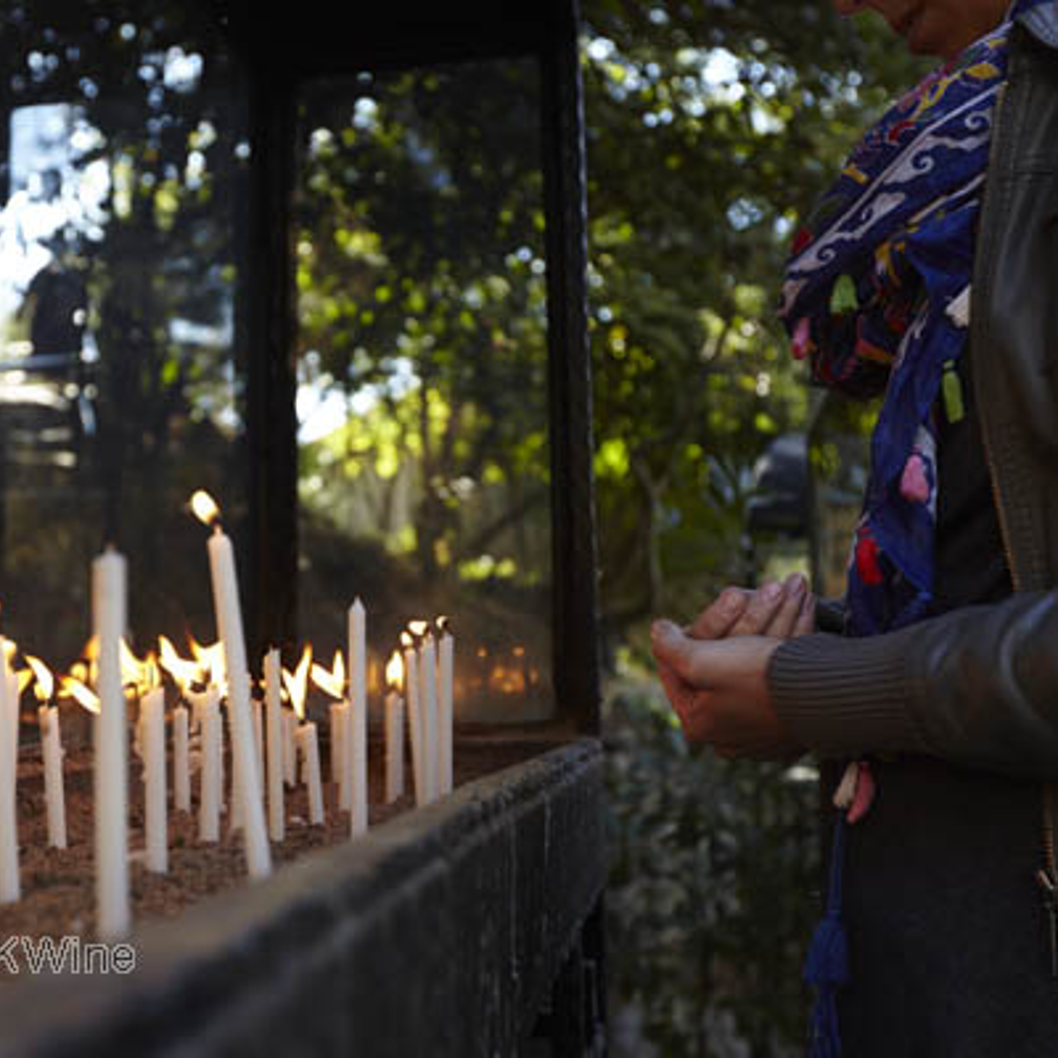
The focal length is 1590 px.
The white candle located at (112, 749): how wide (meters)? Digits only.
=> 0.013
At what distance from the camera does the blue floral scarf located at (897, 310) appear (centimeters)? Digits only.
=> 110.6
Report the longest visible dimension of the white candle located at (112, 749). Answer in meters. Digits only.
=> 0.162
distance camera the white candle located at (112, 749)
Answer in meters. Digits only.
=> 0.660
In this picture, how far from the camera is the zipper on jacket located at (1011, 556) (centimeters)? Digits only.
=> 94.7
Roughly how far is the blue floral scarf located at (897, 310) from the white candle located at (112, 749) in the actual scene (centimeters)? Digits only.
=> 70.1
